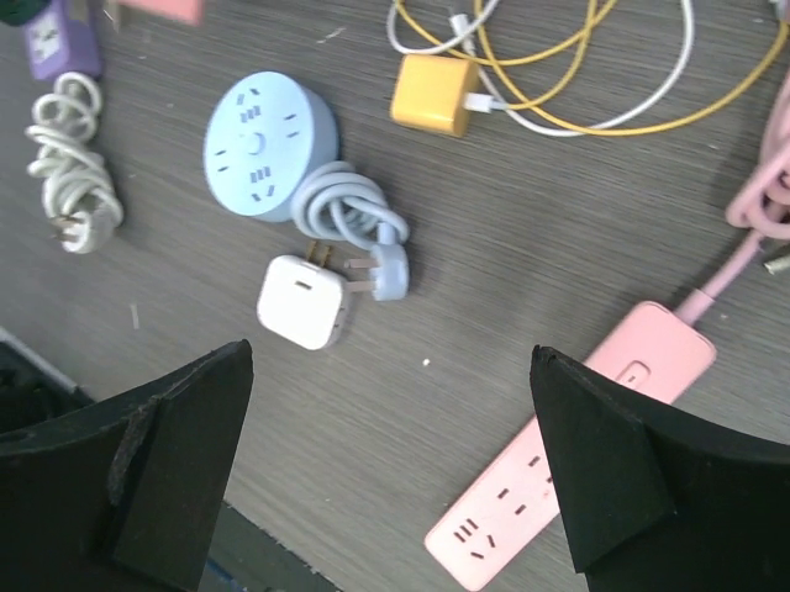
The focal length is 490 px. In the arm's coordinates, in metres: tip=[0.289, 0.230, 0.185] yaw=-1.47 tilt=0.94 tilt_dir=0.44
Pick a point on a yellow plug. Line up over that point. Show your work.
Yellow plug: at (435, 85)
Spot straight below the gripper: (501, 323)
Offset right in the picture: about -0.034 m
Offset up in the picture: about 0.141 m
Picture right, in the arm's axes = (cos(yaw), sin(yaw)) = (cos(-1.47), sin(-1.47)) = (0.101, -0.995)
Picture up, in the arm's axes = (-sin(yaw), cos(yaw)) = (0.995, 0.101)
Move = offset right * picture right + offset up * picture up = -0.034 * (0.101, -0.995) + 0.141 * (0.995, 0.101) = (0.137, 0.048) m
New position = tip + move = (0.289, 0.230) + (0.137, 0.048) = (0.426, 0.278) m
Distance to move = sqrt(0.137^2 + 0.048^2) = 0.145 m
Lined up to begin with (within 0.02 m)? 0.145 >= 0.02, so no
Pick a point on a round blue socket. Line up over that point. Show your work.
Round blue socket: at (273, 130)
Spot straight below the gripper: (501, 323)
Offset right in the picture: about -0.147 m
Offset up in the picture: about 0.127 m
Picture right, in the arm's axes = (cos(yaw), sin(yaw)) = (cos(-1.47), sin(-1.47)) = (0.101, -0.995)
Picture up, in the arm's axes = (-sin(yaw), cos(yaw)) = (0.995, 0.101)
Move = offset right * picture right + offset up * picture up = -0.147 * (0.101, -0.995) + 0.127 * (0.995, 0.101) = (0.112, 0.159) m
New position = tip + move = (0.289, 0.230) + (0.112, 0.159) = (0.401, 0.389) m
Distance to move = sqrt(0.112^2 + 0.159^2) = 0.194 m
Lined up to begin with (within 0.02 m)? 0.194 >= 0.02, so no
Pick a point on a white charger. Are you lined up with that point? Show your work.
White charger: at (303, 301)
Spot straight below the gripper: (501, 323)
Offset right in the picture: about -0.137 m
Offset up in the picture: about 0.011 m
Picture right, in the arm's axes = (cos(yaw), sin(yaw)) = (cos(-1.47), sin(-1.47)) = (0.101, -0.995)
Picture up, in the arm's axes = (-sin(yaw), cos(yaw)) = (0.995, 0.101)
Move = offset right * picture right + offset up * picture up = -0.137 * (0.101, -0.995) + 0.011 * (0.995, 0.101) = (-0.003, 0.137) m
New position = tip + move = (0.289, 0.230) + (-0.003, 0.137) = (0.286, 0.367) m
Distance to move = sqrt((-0.003)^2 + 0.137^2) = 0.137 m
Lined up (within 0.02 m)? 0.137 >= 0.02, so no
